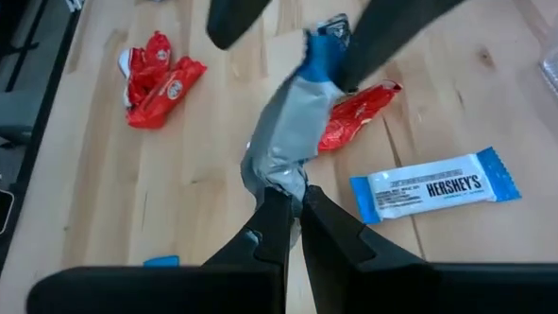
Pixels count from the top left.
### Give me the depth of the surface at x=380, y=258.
Depth: 0.060 meters.

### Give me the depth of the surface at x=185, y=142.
Depth: 0.281 meters.

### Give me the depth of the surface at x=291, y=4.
Depth: 0.317 meters.

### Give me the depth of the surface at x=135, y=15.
Depth: 0.393 meters.

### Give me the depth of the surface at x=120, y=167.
Depth: 0.291 meters.

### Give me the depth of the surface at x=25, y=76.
Depth: 1.888 meters.

